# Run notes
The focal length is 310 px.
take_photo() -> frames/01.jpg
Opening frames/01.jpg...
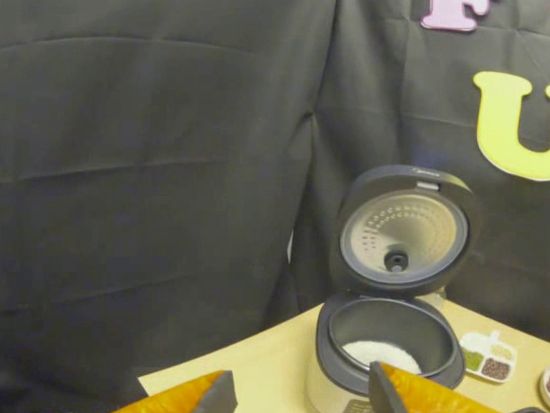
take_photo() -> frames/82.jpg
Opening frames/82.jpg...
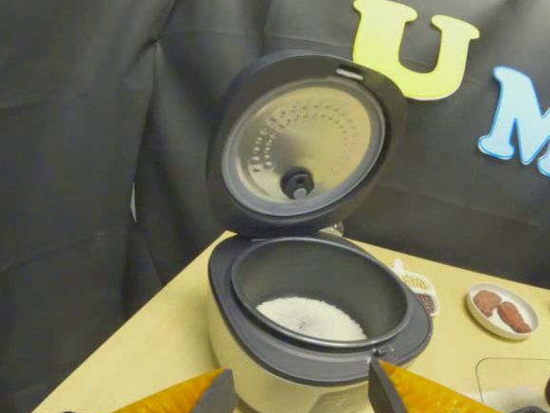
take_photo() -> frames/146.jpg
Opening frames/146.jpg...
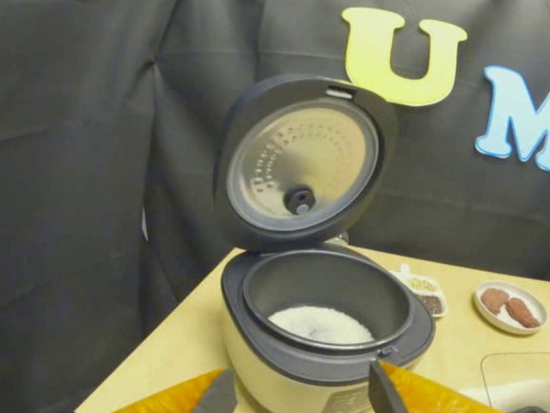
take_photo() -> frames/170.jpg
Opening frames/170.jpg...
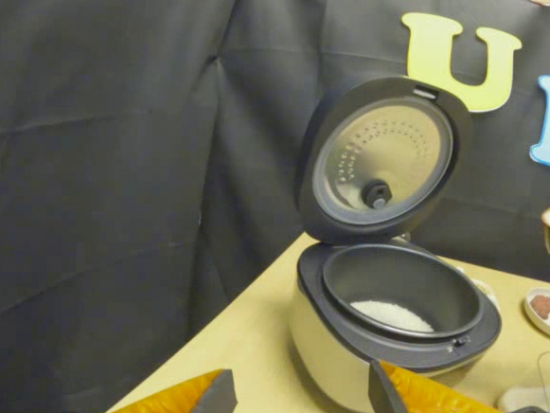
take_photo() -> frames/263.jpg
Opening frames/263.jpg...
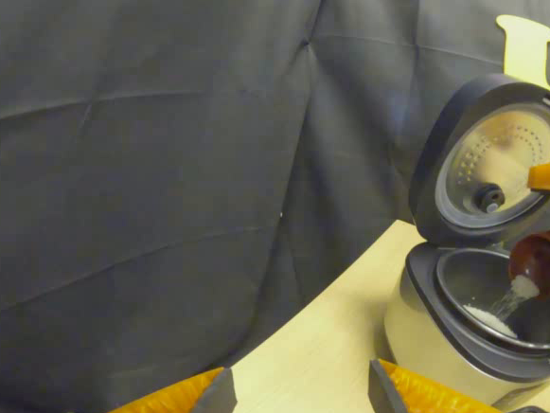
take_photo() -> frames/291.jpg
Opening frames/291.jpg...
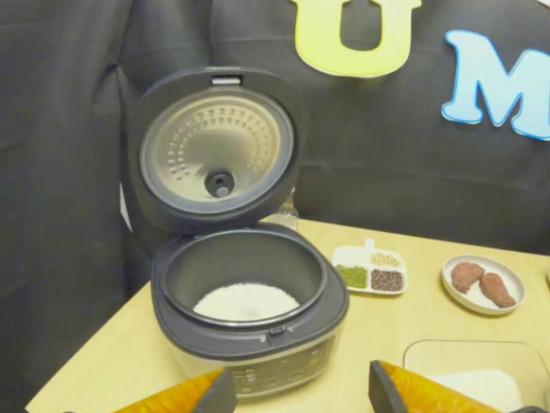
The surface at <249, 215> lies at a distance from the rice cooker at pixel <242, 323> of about 23.8 cm.
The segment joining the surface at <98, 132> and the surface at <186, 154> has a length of 62.8 cm.
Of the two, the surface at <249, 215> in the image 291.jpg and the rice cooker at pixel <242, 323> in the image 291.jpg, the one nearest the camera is the rice cooker at pixel <242, 323> in the image 291.jpg.
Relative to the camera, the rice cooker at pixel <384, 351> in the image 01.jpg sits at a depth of 49.0 cm.
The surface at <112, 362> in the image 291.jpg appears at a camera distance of 38.3 cm.
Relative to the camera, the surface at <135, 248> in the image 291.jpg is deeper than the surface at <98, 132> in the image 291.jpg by 25.2 cm.
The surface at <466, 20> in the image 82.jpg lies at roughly 56.5 cm from the camera.
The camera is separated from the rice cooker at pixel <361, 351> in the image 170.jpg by 24.7 cm.
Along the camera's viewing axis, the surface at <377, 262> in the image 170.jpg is 45.3 cm out.
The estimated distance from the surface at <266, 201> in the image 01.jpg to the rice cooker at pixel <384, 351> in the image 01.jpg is 68.8 cm.
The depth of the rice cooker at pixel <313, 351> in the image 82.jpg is 24.8 cm.
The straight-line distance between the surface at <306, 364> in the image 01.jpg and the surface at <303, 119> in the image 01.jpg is 88.7 cm.
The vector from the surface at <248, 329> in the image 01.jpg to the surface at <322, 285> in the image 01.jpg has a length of 36.4 cm.
